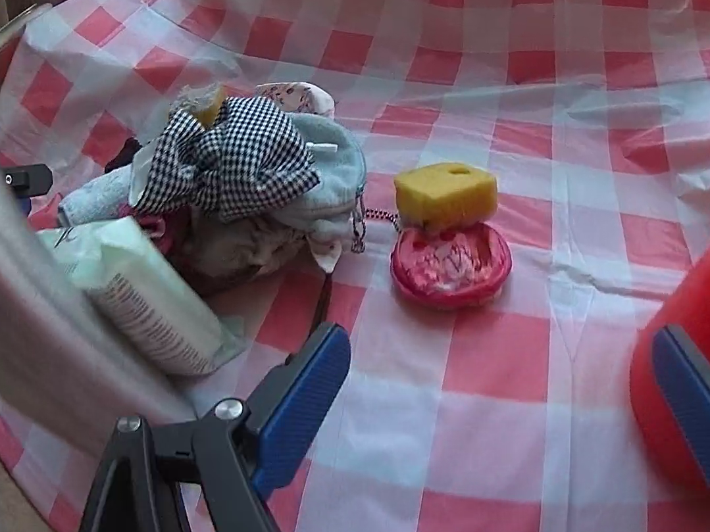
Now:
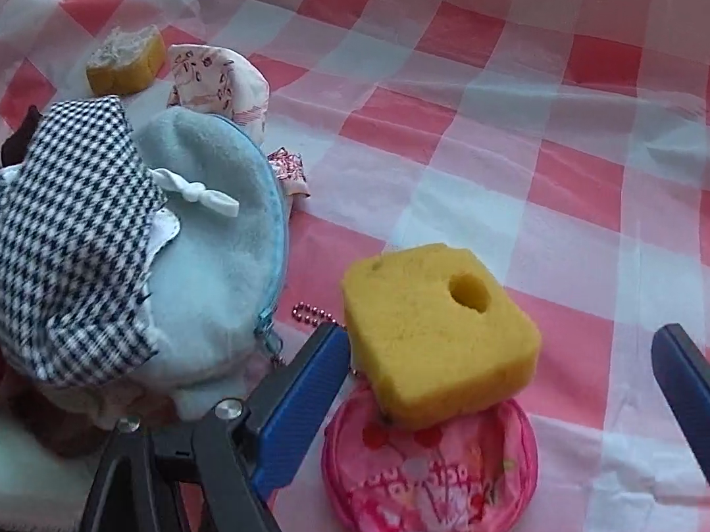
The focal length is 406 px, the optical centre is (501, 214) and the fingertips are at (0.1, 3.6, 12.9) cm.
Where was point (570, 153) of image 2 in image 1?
[515, 123]
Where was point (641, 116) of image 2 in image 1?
[559, 93]
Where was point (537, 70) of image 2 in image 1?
[488, 80]
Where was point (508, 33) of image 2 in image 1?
[465, 60]
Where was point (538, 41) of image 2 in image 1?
[485, 61]
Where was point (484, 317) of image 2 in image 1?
[468, 175]
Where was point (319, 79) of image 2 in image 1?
[348, 105]
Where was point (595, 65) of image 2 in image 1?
[526, 69]
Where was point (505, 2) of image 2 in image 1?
[459, 40]
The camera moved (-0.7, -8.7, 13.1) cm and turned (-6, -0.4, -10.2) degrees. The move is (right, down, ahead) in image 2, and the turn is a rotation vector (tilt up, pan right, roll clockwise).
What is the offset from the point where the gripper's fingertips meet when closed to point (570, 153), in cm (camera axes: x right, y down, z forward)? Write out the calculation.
Match in image 1: (515, 123)
Lens distortion: small
Corrected for the turn = (515, 123) rotated by (6, 0.4, 10.2) degrees = (538, 82)
Disparity in y = 82 − 153 = -71 px
Pixels from centre = 82 − 214 = -132 px
Depth = (focal length × move down − pixels from centre × move ahead) / disparity = (406 × (-8.7) − (-132) × 13.1) / (-71) = (-3532.2 − (-1729.2)) / (-71) = -1803 / (-71) = 25.4 cm
Right of the camera = (x − centre x) × depth / focal length = (570 − 501) × 25.4 / 406 = 4.3 cm
Down from the camera = (y − centre y) × depth / focal length = (153 − 214) × 25.4 / 406 = -3.8 cm
From the fingertips = (right, down, depth) − fingertips = (4.3, -3.8, 25.4) − (0.1, 3.6, 12.9) = (4.2, -7.4, 12.5) cm
Between the fingers? no
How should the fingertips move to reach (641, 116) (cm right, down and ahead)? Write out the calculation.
Match in image 1: (559, 93)
Lens distortion: small
Corrected for the turn = (559, 93) rotated by (6, 0.4, 10.2) degrees = (589, 58)
Disparity in y = 58 − 116 = -58 px
Pixels from centre = 58 − 214 = -156 px
Depth = (focal length × move down − pixels from centre × move ahead) / disparity = (406 × (-8.7) − (-156) × 13.1) / (-58) = (-3532.2 − (-2043.6)) / (-58) = -1488.6 / (-58) = 25.7 cm
Right of the camera ≈ 9.5 cm
Down from the camera ≈ -6.7 cm
From the fingertips = (right, down, depth) − fingertips = (9.5, -6.7, 25.7) − (0.1, 3.6, 12.9) = (9.4, -10.3, 12.8) cm
Between the fingers? no
